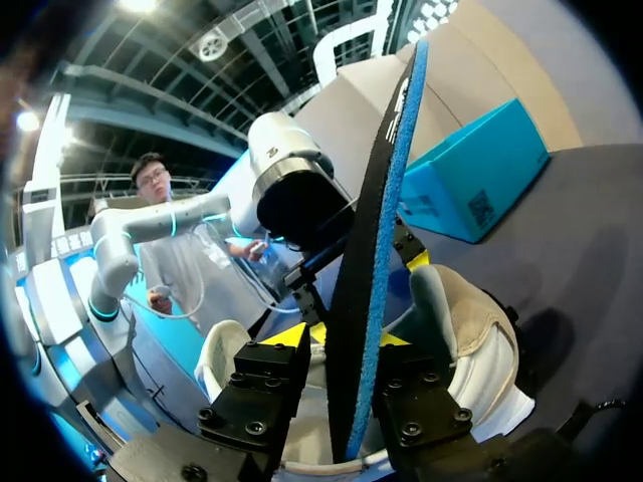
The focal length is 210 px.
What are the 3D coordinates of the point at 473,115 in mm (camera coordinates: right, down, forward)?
(1317, -1253, 1409)

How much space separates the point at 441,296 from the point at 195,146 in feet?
21.800

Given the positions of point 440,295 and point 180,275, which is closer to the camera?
point 440,295

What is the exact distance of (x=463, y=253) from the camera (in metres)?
0.280

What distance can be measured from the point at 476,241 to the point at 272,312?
0.814 metres

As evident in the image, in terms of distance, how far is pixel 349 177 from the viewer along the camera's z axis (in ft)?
5.822

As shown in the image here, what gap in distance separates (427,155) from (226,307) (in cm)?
91.7

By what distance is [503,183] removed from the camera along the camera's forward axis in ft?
0.819

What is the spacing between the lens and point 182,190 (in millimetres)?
5564

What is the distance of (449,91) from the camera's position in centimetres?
138.8

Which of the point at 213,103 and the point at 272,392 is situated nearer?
the point at 272,392

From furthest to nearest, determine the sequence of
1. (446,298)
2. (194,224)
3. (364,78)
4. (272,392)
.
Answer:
(364,78), (194,224), (446,298), (272,392)

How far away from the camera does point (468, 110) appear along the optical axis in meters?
1.406

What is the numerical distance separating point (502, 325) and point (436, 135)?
6.218ft

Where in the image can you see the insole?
[374, 252]

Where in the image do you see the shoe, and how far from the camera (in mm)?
(466,346), 76 mm

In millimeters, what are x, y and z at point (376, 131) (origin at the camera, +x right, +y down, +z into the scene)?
(318, -912, 1466)

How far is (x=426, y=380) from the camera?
0.064 metres

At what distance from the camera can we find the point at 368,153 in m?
1.595
